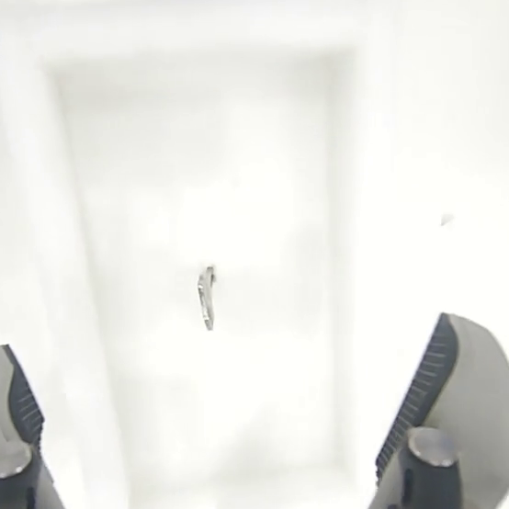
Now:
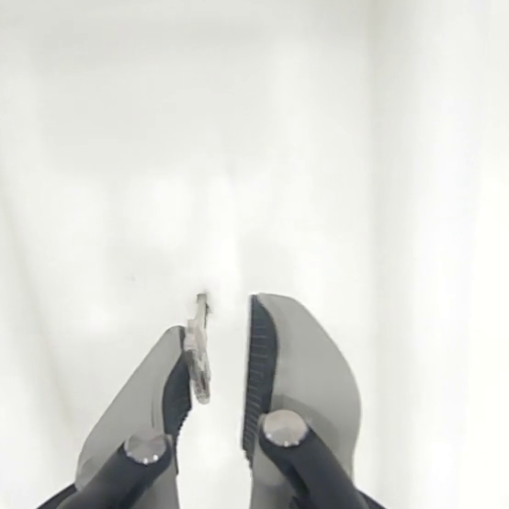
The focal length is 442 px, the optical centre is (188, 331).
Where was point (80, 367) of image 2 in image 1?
[115, 319]
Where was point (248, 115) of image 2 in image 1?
[244, 143]
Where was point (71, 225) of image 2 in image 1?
[117, 213]
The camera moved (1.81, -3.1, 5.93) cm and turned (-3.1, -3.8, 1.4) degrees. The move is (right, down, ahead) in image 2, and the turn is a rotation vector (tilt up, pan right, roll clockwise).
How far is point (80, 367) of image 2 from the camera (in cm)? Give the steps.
Match in image 1: (115, 319)
Lens distortion: small
With the camera's turn undone = (115, 319) rotated by (3.1, 3.8, -1.4) degrees = (144, 297)
Shift in y = 297 - 367 = -70 px
Pixels from centre = 297 - 331 = -34 px
Depth = (focal length * move down - pixels from centre * move ahead) / shift = (442 * (-3.1) - (-34) * 5.93) / (-70) = (-1370.2 - (-201.62)) / (-70) = -1168.58 / (-70) = 16.7 cm
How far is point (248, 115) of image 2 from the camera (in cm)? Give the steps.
Match in image 1: (244, 143)
Lens distortion: small
With the camera's turn undone = (244, 143) rotated by (3.1, 3.8, -1.4) degrees = (271, 110)
Shift in x = 271 - 248 = 23 px
Pixels from centre = 271 - 188 = 83 px
Depth = (focal length * move right - pixels from centre * move ahead) / shift = (442 * 1.81 - 83 * 5.93) / 23 = (800.02 - 492.19) / 23 = 307.83 / 23 = 13.4 cm
